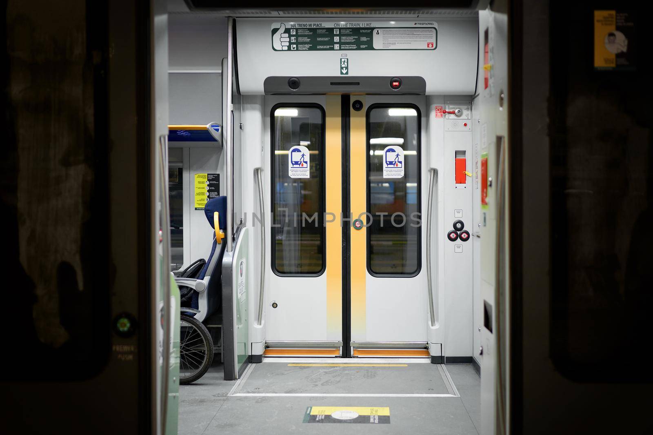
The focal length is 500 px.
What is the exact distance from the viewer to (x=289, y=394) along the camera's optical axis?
4133 mm

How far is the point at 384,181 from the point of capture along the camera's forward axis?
16.9 ft

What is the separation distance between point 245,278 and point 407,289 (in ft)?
5.47

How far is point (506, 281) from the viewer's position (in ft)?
5.88

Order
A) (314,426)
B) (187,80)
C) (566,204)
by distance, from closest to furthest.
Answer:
(566,204)
(314,426)
(187,80)

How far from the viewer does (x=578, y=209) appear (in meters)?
1.77

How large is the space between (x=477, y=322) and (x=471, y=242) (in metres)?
0.77

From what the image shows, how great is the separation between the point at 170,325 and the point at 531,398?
1.38m

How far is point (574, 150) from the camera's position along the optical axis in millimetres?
1766

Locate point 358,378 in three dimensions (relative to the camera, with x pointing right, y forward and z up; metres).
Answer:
(0.29, 4.52, -1.46)

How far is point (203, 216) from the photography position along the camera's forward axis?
5098mm

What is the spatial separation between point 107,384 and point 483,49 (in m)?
1.99

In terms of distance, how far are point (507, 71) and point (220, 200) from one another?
3.25 m

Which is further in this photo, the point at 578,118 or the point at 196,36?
the point at 196,36

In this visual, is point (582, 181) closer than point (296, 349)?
Yes

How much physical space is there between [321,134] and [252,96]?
0.80 metres

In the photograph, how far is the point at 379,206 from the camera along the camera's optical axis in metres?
5.15

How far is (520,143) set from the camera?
1.75 metres

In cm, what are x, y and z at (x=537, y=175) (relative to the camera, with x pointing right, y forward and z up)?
(74, 175, 15)

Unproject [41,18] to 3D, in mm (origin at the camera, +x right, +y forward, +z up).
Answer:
(-1020, 1783, 713)

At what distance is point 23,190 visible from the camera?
5.90 ft

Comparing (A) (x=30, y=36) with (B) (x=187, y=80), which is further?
(B) (x=187, y=80)

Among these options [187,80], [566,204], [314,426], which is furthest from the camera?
[187,80]
